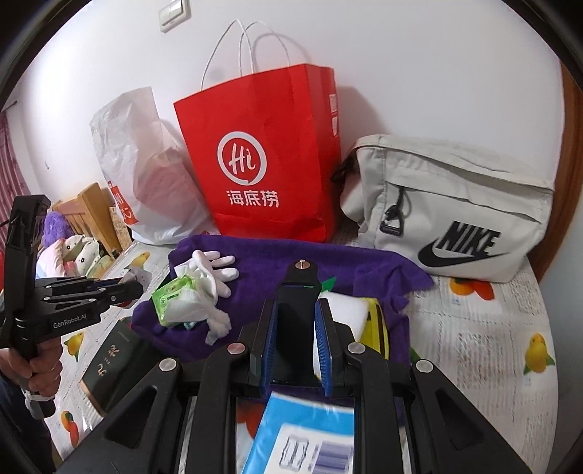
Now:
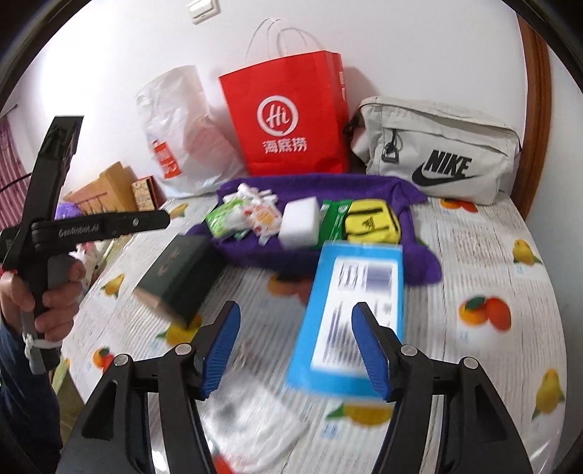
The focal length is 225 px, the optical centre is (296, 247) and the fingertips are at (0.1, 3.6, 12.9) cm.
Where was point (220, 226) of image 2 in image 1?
[164, 315]
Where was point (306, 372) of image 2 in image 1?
out of view
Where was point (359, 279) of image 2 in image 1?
[306, 462]
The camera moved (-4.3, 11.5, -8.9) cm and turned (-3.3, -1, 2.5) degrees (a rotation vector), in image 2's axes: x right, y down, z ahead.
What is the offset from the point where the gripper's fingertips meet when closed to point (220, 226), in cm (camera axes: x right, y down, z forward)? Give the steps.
Same point in image 1: (164, 315)
Lens distortion: too large to triangulate
Depth ≈ 34.9 cm
Right of the camera ≈ -12.3 cm
Down from the camera ≈ -3.4 cm
Offset = (right, down, depth) - fingertips = (-12.3, -3.4, 34.9) - (0.1, 3.6, 12.9) = (-12.4, -7.0, 22.0) cm
Would the fingertips close on that exact spot? no
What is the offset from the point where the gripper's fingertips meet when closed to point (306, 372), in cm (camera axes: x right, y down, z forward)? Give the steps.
Same point in image 1: out of view, so can't triangulate
Depth ≈ 15.4 cm
Right of the camera ≈ 0.8 cm
Down from the camera ≈ 9.6 cm
Offset = (right, down, depth) - fingertips = (0.8, 9.6, 15.4) - (0.1, 3.6, 12.9) = (0.7, 6.0, 2.5) cm
Would the fingertips close on that exact spot? no
